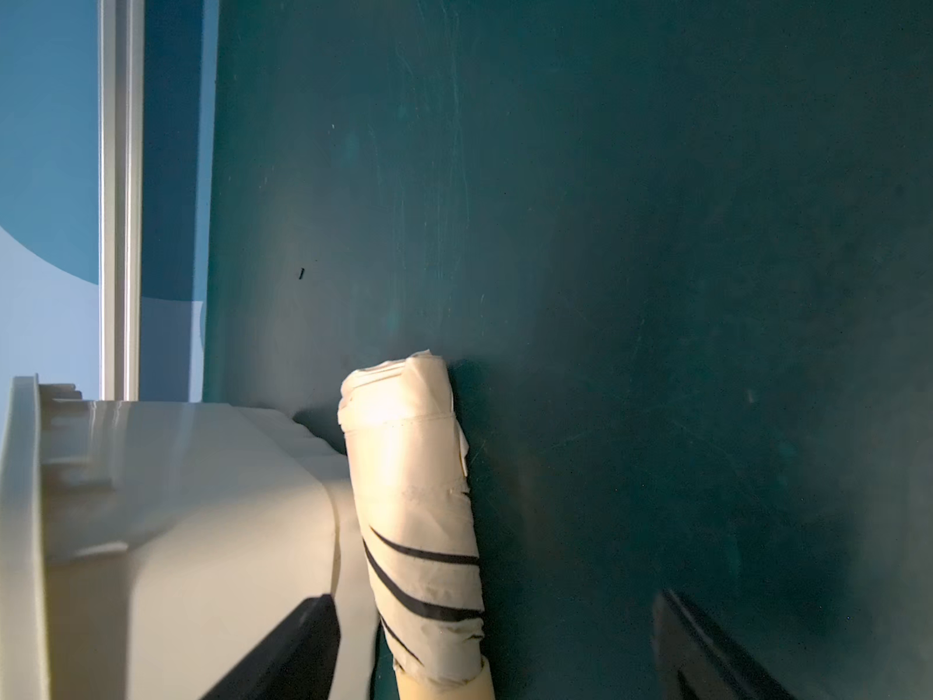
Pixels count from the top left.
- Estimate the left/right move needed to align the gripper with the umbrella.
- left by 3.0 cm
- If the hand keeps moving straight where it points, how far until the fingertips are level with the umbrella?
- 5.5 cm
